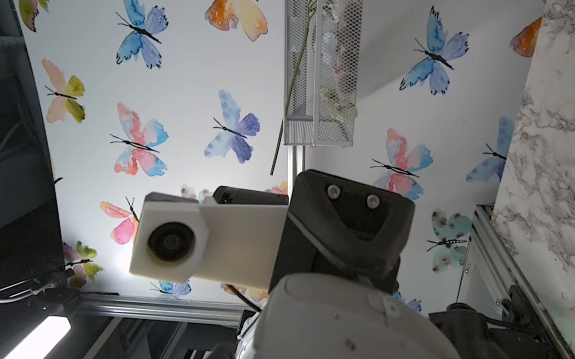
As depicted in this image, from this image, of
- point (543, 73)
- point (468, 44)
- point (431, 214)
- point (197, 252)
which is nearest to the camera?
point (197, 252)

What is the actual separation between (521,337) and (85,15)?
0.888 m

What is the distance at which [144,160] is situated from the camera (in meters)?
0.791

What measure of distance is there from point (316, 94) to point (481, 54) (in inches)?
13.10

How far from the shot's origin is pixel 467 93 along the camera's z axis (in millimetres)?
579

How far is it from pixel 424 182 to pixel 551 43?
0.320 metres

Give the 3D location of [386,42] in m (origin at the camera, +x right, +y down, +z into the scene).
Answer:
(0.181, -0.232, 0.583)

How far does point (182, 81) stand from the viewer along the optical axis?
2.315 ft

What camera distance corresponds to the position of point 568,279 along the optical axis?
14.27 inches

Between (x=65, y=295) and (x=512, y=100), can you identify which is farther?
(x=65, y=295)

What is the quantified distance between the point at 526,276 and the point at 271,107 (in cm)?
52.4

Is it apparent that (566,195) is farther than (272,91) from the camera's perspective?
No

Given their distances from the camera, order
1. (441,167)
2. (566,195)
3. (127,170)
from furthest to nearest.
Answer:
(127,170), (441,167), (566,195)

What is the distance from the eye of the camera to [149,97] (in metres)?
0.735

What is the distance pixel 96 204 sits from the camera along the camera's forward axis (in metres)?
0.868

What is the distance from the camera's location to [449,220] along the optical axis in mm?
683

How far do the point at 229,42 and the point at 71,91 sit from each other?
35.7 centimetres

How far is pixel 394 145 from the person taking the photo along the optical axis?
2.135 feet

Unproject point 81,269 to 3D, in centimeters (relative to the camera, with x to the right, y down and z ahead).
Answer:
(-50.6, 21.1, 95.8)

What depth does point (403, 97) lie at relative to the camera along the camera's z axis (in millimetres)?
612

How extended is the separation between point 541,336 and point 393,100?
1.390 ft

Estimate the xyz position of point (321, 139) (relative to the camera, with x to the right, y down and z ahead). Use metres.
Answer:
(0.058, -0.059, 0.531)

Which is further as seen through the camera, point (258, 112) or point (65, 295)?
point (65, 295)
